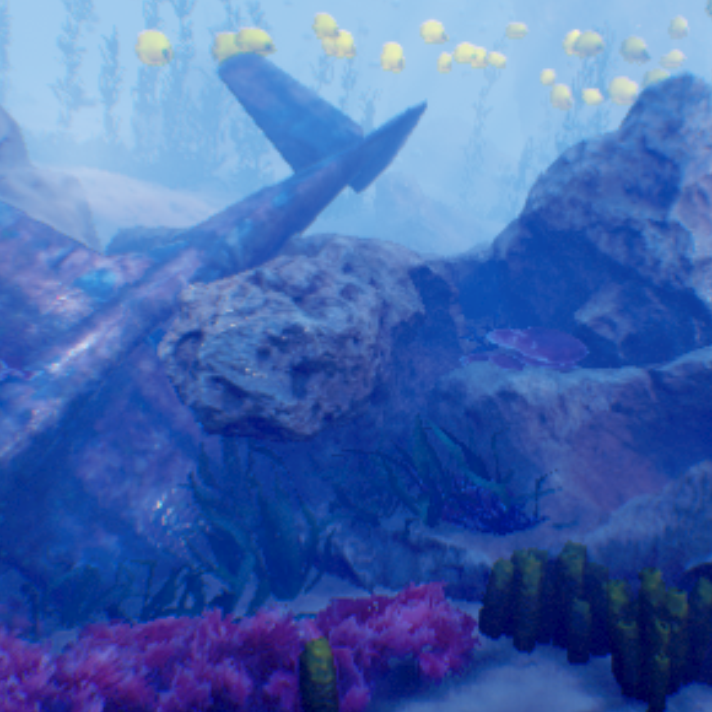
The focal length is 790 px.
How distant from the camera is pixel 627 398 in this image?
776cm

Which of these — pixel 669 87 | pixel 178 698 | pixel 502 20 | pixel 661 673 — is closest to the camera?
pixel 661 673

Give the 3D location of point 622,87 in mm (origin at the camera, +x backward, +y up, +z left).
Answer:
(-18091, 6492, -6476)

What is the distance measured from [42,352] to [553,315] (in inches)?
228

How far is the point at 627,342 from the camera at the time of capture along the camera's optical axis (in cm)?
855

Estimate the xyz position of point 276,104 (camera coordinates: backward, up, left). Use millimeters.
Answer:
(-12290, 3936, 1172)

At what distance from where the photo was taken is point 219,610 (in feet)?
16.4

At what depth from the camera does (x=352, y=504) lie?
7666 millimetres

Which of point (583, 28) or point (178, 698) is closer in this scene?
point (178, 698)

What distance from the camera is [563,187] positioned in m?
8.82

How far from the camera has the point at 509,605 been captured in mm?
5257

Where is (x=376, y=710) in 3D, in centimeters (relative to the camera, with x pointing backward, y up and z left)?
(-459, -202, -15)

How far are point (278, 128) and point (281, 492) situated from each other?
21.6ft

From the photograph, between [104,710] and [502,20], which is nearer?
[104,710]

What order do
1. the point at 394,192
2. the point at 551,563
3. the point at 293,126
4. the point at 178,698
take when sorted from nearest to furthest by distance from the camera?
the point at 178,698
the point at 551,563
the point at 293,126
the point at 394,192

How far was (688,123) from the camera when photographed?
843 centimetres

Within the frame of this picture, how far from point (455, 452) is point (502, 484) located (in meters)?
0.52

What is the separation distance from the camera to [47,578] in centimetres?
773

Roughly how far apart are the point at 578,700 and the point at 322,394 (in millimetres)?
3659

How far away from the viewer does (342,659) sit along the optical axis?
15.5ft

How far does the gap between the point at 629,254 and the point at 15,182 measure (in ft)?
26.3

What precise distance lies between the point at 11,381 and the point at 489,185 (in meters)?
34.1
